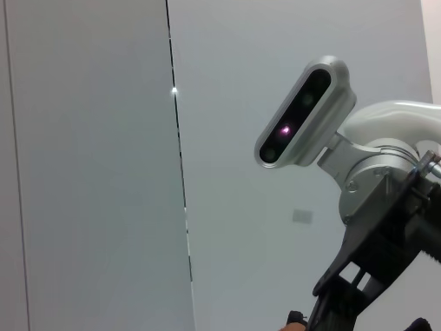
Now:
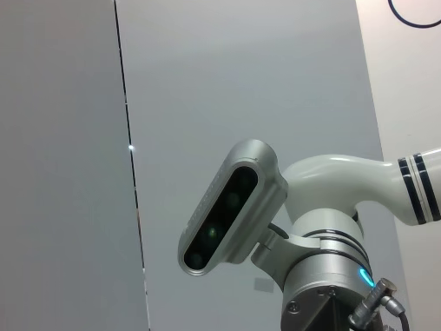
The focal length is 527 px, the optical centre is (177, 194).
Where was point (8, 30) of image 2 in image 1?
out of view
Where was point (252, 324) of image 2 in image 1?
[289, 251]
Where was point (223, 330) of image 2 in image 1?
[260, 256]
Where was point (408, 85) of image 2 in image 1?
out of view
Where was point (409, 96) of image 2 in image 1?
out of view
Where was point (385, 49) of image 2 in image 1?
out of view
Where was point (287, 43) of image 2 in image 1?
out of view
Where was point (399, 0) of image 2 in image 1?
out of view
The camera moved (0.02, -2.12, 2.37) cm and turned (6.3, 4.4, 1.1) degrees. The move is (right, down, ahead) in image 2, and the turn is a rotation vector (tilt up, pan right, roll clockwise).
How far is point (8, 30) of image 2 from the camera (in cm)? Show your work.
In image 1: out of view, so can't triangulate
Depth ≈ 65.4 cm
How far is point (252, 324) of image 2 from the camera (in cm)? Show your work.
In image 1: (289, 251)
Lens distortion: small
Without the rotation = (289, 251) rotated by (-6.3, -4.4, -1.1) degrees = (251, 308)
Parallax in y = 308 − 324 = -16 px
Pixels from centre = 308 − 194 = 114 px
Depth = (focal length × move down − pixels from centre × move ahead) / parallax = (527 × (-2.12) − 114 × 2.37) / (-16) = (-1117.24 − 270.18) / (-16) = -1387.42 / (-16) = 86.7 cm
